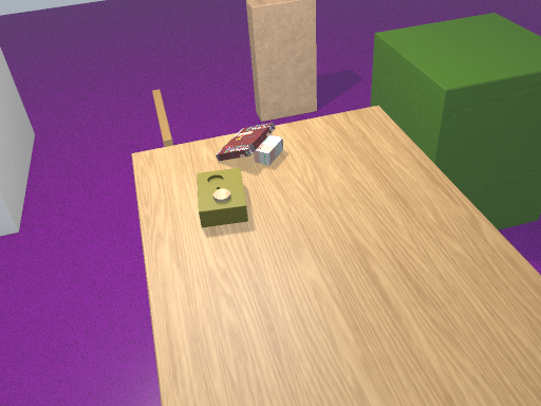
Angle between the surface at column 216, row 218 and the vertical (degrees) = 0
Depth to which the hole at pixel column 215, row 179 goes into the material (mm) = 7
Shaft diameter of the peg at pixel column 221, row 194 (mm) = 33
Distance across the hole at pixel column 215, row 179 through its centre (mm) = 33
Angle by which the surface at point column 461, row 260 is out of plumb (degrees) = 90
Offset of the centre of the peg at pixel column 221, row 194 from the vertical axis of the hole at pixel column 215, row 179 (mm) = 63
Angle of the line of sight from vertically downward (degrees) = 52
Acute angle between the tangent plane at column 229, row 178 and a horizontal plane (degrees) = 0
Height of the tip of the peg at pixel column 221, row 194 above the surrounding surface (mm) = 8
